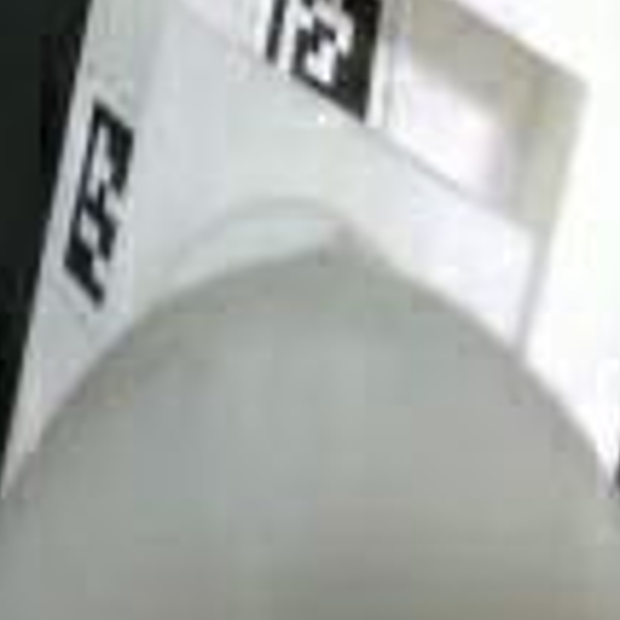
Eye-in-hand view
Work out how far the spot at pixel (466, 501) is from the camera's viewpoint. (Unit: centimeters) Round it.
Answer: It's roughly 7cm from the lens.
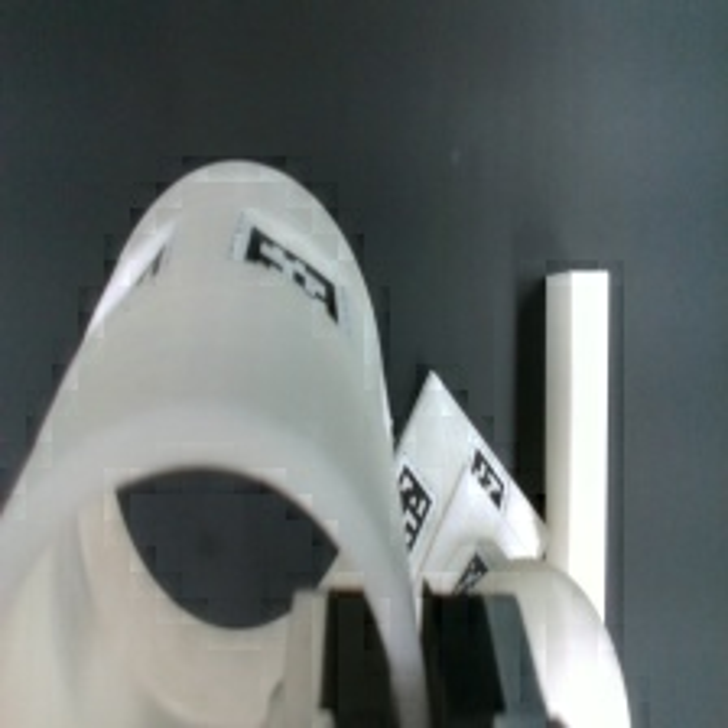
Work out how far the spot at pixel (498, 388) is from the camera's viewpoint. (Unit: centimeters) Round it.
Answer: It's roughly 30cm from the lens.
